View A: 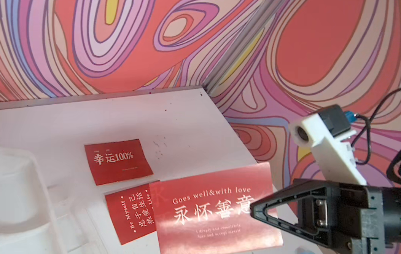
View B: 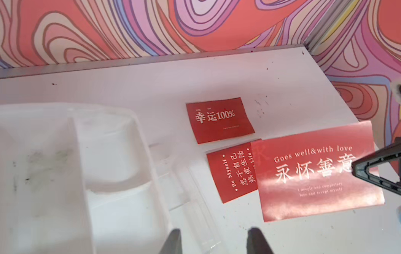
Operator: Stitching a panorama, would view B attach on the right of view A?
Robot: no
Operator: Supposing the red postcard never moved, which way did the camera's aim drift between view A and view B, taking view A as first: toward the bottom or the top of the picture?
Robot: the bottom
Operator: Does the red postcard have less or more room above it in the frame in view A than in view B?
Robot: more
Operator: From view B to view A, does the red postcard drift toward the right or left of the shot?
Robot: left
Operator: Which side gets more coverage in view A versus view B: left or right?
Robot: right
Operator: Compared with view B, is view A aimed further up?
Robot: yes
